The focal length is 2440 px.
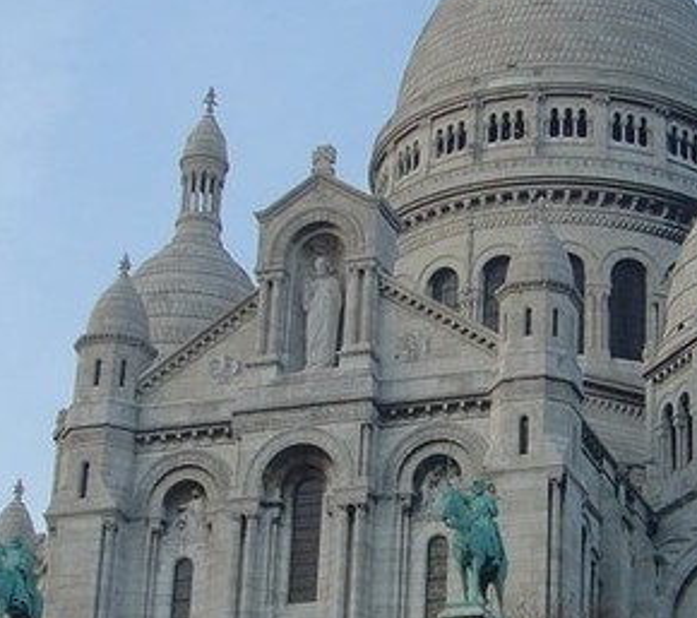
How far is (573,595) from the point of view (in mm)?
61658

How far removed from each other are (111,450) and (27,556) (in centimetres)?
467

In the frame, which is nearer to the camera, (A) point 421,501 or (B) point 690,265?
(A) point 421,501

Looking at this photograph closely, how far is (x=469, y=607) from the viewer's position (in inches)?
2202

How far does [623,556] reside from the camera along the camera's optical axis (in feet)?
225

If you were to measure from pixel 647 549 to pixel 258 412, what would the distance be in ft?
42.0

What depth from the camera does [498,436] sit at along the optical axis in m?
62.4

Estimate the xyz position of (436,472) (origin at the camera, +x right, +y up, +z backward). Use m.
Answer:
(2.31, -4.31, -64.29)

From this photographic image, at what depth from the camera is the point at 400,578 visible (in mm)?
62931

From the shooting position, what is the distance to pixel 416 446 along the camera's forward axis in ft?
211

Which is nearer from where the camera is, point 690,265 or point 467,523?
point 467,523

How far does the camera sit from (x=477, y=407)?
210ft

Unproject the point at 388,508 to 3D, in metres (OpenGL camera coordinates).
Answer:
(1.04, -5.23, -63.90)

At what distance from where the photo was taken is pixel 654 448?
73985 mm

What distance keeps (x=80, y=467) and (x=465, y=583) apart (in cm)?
1491

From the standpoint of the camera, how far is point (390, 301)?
66.6 metres

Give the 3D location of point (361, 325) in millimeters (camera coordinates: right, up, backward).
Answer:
(359, -457, -66137)

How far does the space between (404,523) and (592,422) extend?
16749 mm

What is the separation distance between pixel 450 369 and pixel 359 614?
7.12 meters

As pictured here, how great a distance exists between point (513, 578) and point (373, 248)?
11045mm

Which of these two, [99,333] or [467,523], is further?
[99,333]
